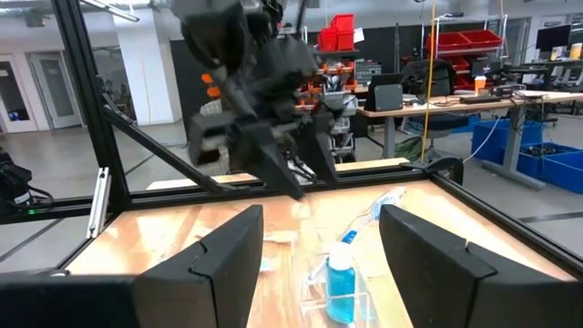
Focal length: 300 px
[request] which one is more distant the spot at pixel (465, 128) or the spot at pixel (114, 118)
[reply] The spot at pixel (465, 128).
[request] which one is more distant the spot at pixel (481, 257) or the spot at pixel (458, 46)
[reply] The spot at pixel (458, 46).
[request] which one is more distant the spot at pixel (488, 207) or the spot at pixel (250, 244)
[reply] The spot at pixel (488, 207).
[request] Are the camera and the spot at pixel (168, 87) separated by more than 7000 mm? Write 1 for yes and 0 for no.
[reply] 0
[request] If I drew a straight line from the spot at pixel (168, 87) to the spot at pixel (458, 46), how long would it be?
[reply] Around 4243 mm.
